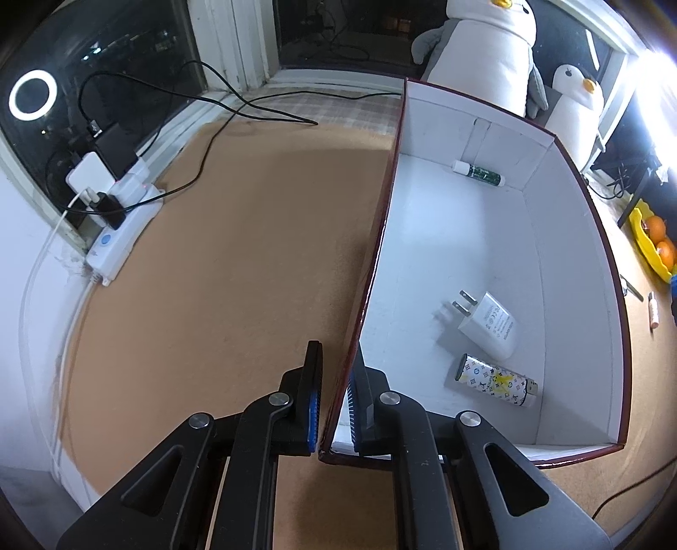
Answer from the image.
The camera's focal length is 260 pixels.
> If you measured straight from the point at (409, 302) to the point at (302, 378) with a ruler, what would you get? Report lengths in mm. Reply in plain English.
Around 136 mm.
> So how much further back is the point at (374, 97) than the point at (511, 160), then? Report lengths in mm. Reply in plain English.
Close to 136 mm.
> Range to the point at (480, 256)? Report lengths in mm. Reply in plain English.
It's 225 mm away.
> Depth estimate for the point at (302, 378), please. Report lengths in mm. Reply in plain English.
Maybe 92 mm.
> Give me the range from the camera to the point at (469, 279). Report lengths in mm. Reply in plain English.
214 mm, roughly.
